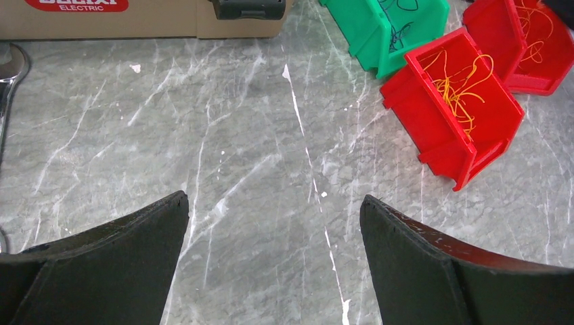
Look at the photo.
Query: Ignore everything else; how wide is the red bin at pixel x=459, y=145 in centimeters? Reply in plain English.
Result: 13.2 cm or so.
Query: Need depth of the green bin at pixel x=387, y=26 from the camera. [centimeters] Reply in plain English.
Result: The camera is 34.4 cm from the green bin at pixel x=387, y=26.
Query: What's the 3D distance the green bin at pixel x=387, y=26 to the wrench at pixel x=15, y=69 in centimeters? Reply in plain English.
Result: It comes to 39.8 cm.
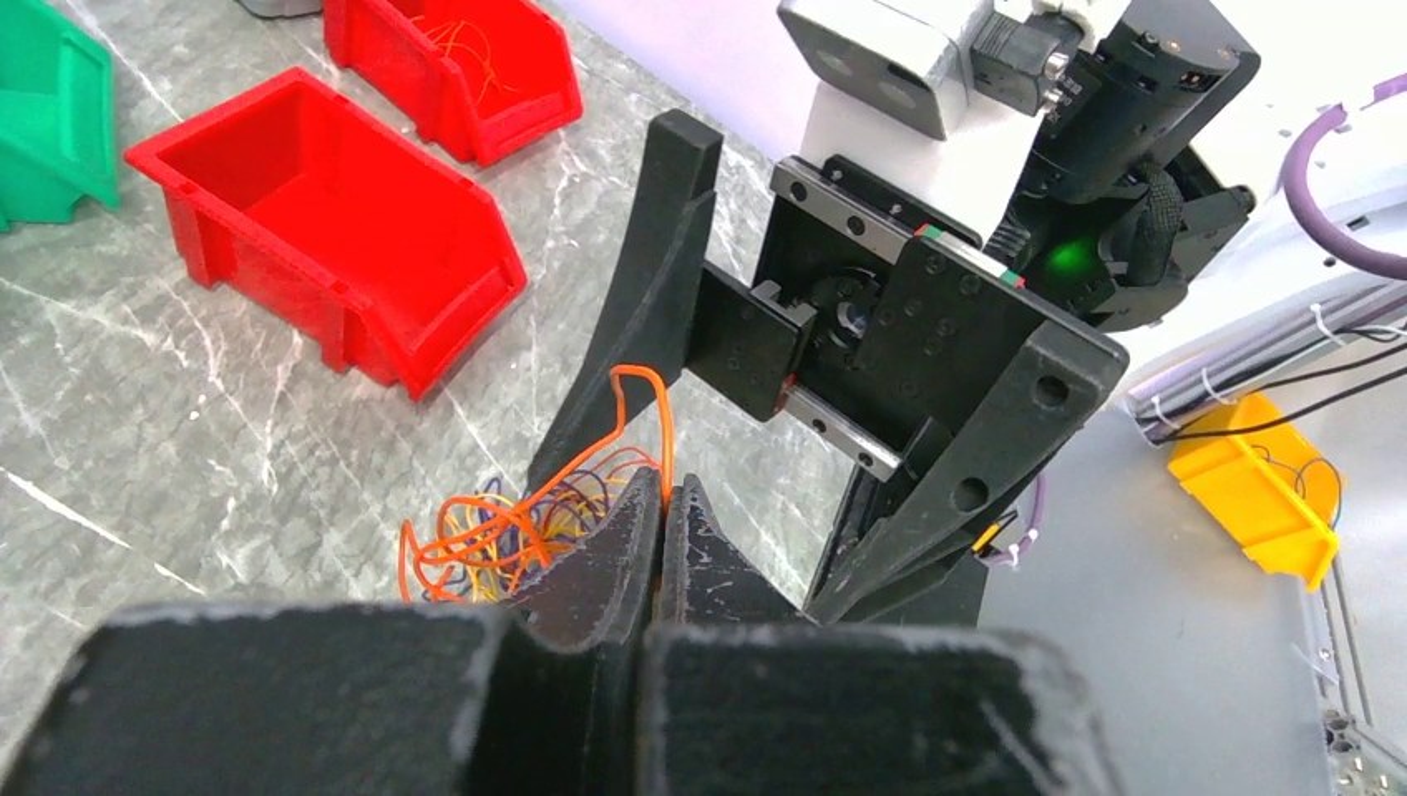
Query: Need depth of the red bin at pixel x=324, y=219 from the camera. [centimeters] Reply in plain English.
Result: The camera is 47.2 cm from the red bin at pixel x=324, y=219.
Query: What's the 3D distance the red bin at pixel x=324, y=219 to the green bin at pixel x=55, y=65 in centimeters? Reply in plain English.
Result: It comes to 15.6 cm.
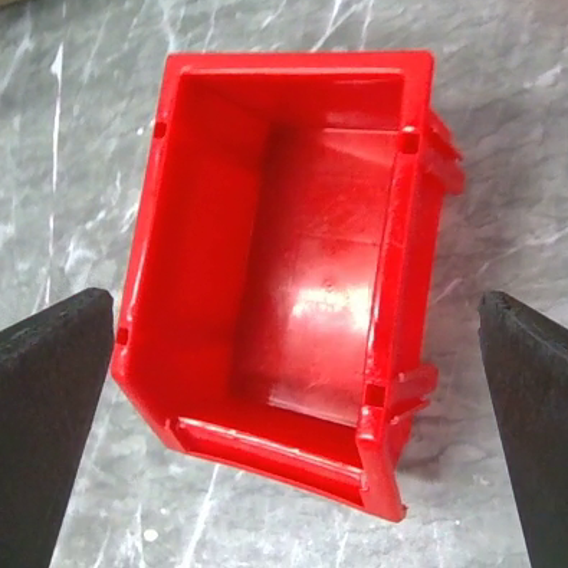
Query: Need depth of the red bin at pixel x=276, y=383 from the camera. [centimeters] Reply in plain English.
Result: The camera is 31.5 cm from the red bin at pixel x=276, y=383.
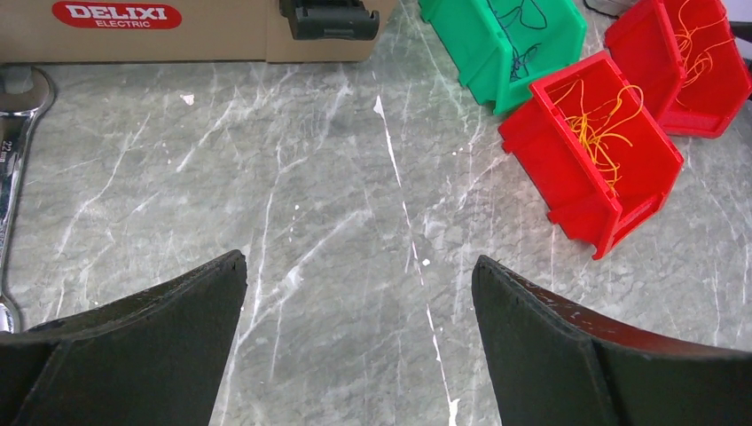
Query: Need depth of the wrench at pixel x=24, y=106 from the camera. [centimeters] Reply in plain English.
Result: The camera is 29.2 cm from the wrench at pixel x=24, y=106.
